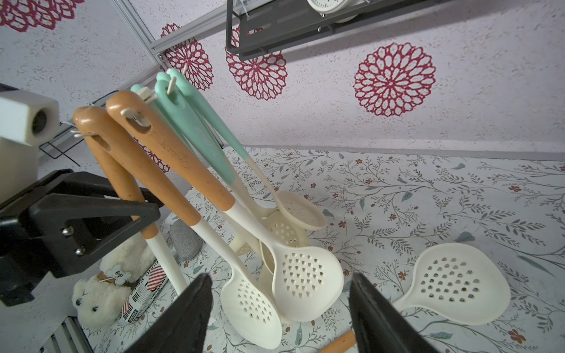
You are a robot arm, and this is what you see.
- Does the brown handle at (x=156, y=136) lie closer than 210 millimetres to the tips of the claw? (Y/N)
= Y
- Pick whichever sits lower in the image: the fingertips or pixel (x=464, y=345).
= pixel (x=464, y=345)
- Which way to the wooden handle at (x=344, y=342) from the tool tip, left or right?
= right
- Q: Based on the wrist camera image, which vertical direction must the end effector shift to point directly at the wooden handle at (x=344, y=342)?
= down
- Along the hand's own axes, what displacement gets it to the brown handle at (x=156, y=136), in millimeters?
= left: 95; up: 44; forward: 82
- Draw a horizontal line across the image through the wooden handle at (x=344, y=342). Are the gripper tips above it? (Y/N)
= Y
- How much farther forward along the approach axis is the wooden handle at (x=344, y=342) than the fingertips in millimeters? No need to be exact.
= 110
